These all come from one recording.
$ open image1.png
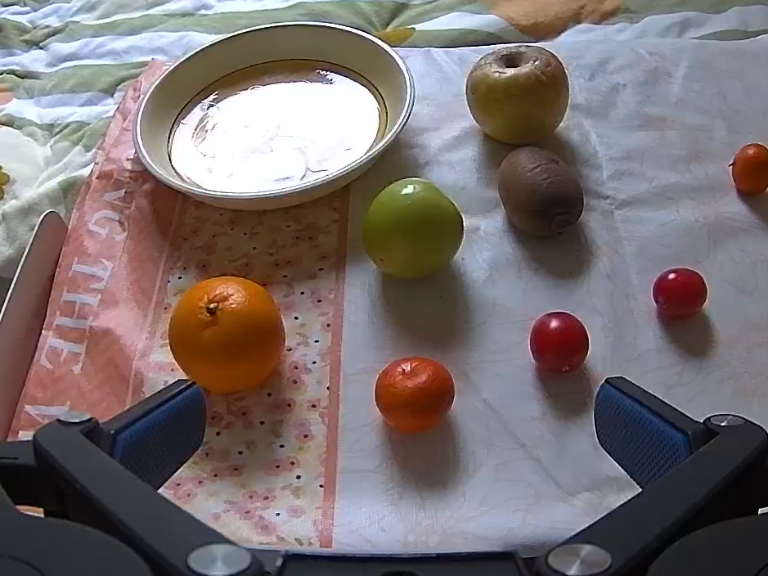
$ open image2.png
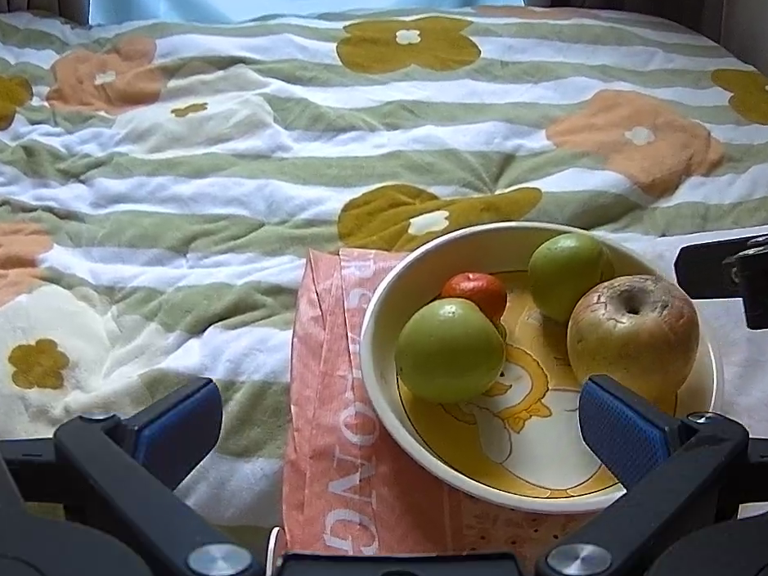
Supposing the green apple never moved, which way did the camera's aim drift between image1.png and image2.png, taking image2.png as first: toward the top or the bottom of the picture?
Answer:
The bottom
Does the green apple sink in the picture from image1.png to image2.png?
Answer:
Yes
